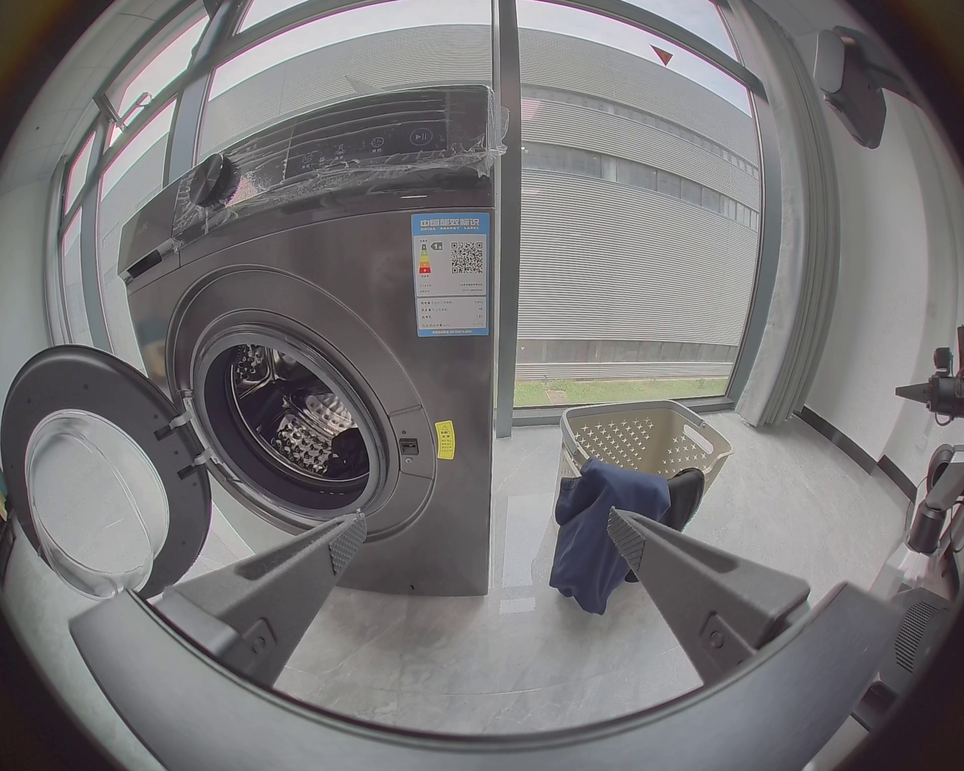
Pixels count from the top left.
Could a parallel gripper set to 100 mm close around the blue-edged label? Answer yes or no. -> Yes.
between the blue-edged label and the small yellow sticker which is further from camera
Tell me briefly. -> I'd go with the small yellow sticker.
